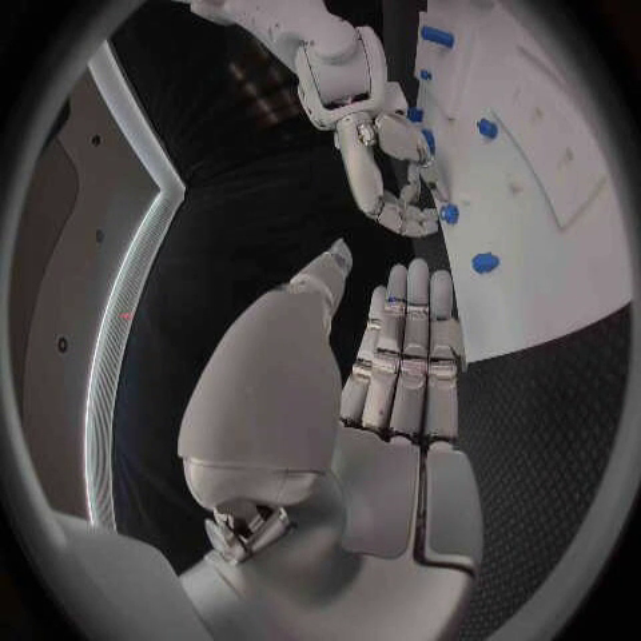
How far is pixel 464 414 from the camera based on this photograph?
194 mm

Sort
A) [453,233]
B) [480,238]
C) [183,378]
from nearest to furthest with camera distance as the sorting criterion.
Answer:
[480,238] < [453,233] < [183,378]

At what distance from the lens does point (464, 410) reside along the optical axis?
0.195 metres

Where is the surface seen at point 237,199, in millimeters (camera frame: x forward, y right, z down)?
(1119, -639, -699)

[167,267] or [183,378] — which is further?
[167,267]

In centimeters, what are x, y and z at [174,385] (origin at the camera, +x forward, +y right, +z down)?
(70.4, -76.2, 26.7)

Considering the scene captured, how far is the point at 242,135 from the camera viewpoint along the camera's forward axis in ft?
3.358

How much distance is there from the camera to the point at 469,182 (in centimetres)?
15.1

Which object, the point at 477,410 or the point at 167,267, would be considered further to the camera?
the point at 167,267

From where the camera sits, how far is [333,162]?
1.136 m

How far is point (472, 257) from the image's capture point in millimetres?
172

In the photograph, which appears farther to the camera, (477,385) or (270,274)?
(270,274)

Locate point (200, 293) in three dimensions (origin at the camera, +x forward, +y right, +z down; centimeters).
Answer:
(87.9, -70.0, -12.0)

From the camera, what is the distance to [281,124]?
1.011 meters

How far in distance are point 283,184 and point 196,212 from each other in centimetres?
74.0

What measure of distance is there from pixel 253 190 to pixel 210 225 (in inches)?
14.44

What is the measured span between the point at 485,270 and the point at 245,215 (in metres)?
1.248

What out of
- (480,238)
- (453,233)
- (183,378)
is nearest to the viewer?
(480,238)

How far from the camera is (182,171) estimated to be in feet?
3.622

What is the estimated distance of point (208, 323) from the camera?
2.672 ft

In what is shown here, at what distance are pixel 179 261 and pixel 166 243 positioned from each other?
0.328 meters

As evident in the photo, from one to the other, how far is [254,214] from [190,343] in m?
0.735

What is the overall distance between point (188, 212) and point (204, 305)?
0.862 metres
